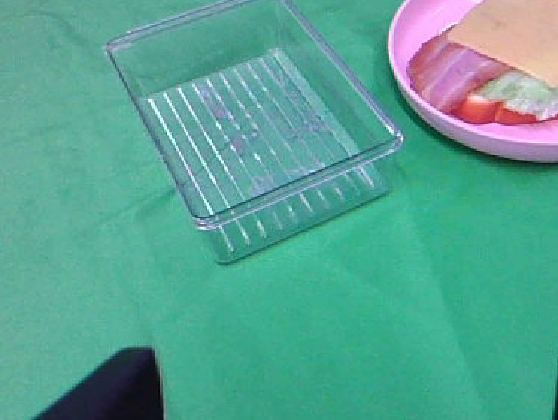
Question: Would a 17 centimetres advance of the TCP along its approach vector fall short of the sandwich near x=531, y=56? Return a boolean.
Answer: true

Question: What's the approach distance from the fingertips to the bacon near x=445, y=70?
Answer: around 40.1 centimetres

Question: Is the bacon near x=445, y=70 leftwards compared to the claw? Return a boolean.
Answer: false

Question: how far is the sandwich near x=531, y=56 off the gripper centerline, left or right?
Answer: 12.6 centimetres right

